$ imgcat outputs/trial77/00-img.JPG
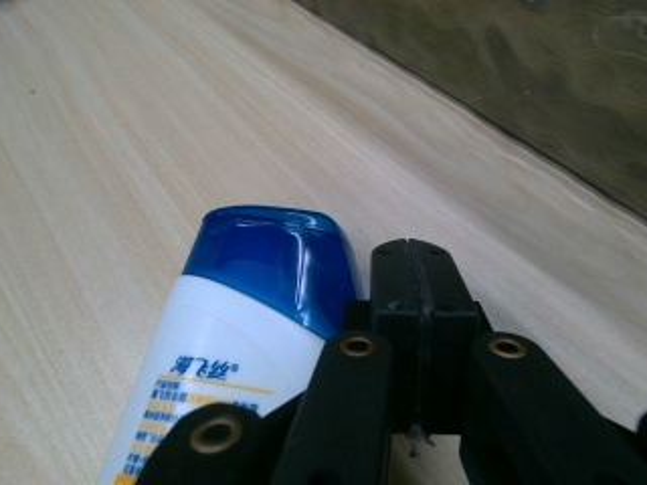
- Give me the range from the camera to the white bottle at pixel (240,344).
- 9.5 centimeters
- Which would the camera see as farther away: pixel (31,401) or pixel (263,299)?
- pixel (31,401)
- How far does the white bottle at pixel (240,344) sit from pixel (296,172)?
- 8.2 centimeters
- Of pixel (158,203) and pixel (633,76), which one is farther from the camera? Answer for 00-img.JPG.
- pixel (158,203)
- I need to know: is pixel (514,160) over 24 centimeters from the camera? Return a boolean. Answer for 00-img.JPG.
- false
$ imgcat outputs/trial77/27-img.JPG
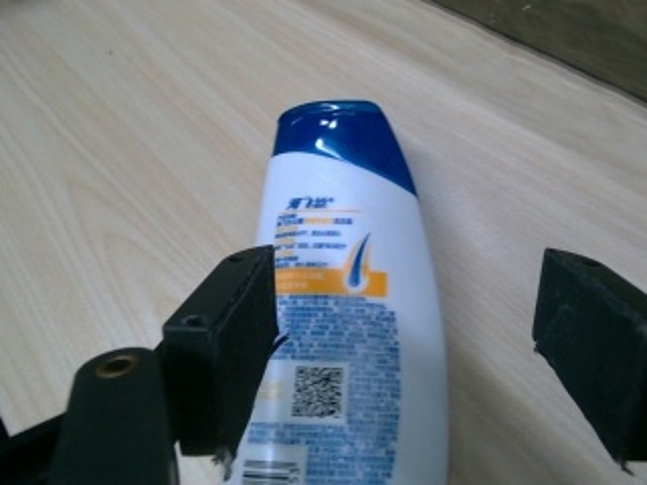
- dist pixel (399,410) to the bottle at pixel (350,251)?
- 4.5 centimeters
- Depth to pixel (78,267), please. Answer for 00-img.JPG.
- 15.8 centimeters
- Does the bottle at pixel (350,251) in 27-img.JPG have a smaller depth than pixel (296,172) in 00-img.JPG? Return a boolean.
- true
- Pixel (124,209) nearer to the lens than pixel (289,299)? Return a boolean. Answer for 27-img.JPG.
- false
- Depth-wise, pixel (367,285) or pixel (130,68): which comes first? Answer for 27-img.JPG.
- pixel (367,285)
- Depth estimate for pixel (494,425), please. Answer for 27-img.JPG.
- 12.9 centimeters
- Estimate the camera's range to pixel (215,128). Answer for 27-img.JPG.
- 20.9 centimeters
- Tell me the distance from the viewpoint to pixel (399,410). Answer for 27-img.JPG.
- 11.2 centimeters
